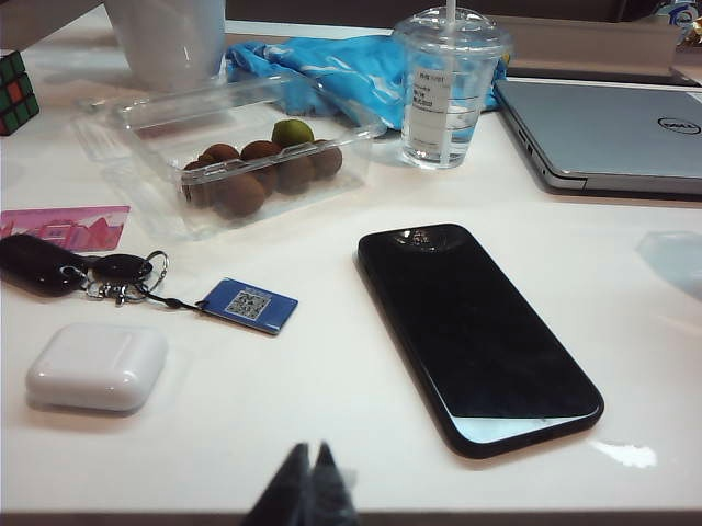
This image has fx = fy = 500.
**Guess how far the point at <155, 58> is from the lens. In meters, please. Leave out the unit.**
0.525

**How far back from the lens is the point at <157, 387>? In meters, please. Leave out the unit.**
0.249

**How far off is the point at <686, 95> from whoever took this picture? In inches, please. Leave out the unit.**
22.7

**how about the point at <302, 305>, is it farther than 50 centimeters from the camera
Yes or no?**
No.

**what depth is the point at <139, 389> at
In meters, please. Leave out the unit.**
0.232

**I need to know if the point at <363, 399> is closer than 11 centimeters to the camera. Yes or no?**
No.

